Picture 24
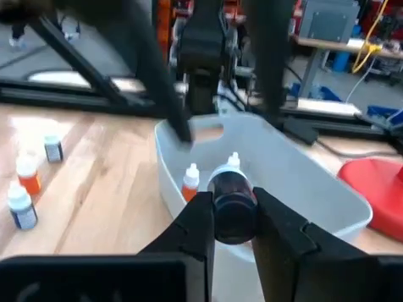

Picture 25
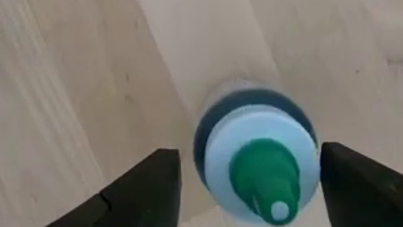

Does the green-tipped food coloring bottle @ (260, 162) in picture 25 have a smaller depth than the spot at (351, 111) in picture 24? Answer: yes
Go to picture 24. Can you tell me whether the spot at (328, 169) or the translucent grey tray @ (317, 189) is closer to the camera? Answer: translucent grey tray @ (317, 189)
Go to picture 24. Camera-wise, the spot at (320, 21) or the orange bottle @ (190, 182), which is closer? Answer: orange bottle @ (190, 182)
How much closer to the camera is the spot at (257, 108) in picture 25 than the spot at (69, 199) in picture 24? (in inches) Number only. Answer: 8.2
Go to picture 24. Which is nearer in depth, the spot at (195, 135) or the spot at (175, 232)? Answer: spot at (175, 232)
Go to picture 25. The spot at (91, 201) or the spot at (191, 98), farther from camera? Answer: spot at (191, 98)
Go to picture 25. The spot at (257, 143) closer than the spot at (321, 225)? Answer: yes
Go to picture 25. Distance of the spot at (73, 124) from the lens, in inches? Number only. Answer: 7.7
